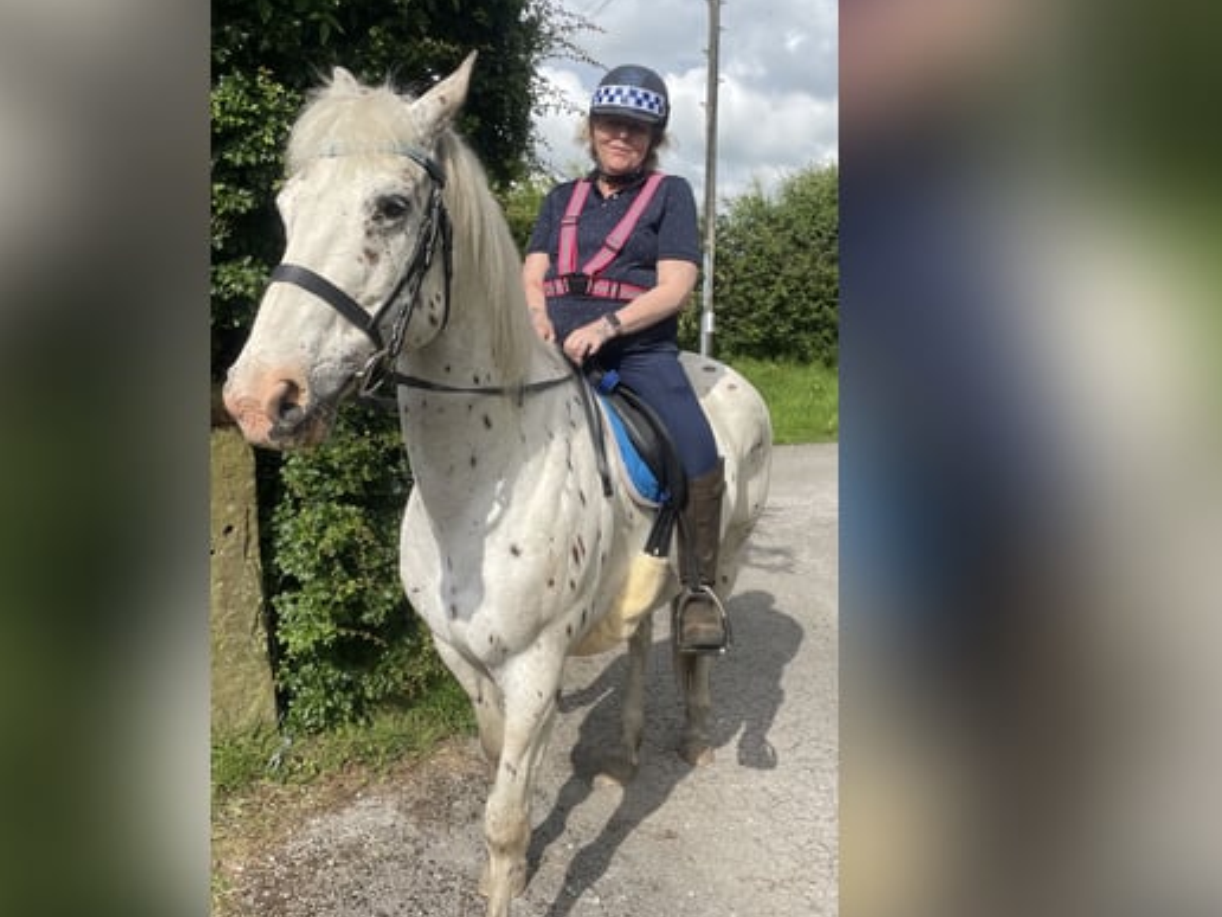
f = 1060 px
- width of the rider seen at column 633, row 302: 0.40 meters
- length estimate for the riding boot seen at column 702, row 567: 0.45 meters
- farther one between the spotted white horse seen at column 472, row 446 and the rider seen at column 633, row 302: the rider
